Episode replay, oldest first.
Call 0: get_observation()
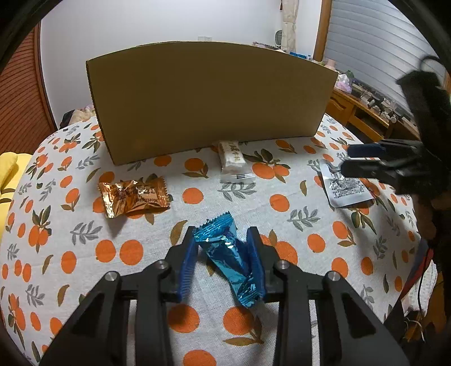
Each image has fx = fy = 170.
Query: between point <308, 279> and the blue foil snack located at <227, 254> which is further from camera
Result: I think the blue foil snack located at <227, 254>.
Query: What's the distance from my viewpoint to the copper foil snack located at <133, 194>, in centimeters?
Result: That's 12.9 cm.
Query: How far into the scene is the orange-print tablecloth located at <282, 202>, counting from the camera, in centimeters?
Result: Maybe 15.9 cm.
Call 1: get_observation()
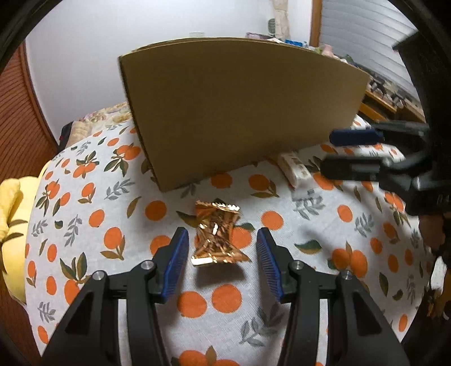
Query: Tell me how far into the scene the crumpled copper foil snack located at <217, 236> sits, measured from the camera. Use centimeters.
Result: Estimated at 11.5 cm.
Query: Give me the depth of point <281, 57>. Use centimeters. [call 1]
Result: Depth: 9.6 cm.
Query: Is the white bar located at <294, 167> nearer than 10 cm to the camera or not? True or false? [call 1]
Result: False.
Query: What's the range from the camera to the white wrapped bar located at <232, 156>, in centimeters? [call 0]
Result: The white wrapped bar located at <232, 156> sits about 17.4 cm away.
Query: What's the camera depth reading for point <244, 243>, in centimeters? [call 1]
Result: 12.7 cm.
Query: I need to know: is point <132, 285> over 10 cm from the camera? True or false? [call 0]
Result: False.
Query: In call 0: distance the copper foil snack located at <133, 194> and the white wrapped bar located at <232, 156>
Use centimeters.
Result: Straight line: 10.3 cm.
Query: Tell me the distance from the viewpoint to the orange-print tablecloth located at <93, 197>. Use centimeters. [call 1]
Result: Somewhere near 15.1 cm.
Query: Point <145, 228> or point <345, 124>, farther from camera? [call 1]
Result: Point <345, 124> is farther.
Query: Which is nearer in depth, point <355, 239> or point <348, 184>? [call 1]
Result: I'd say point <355, 239>.
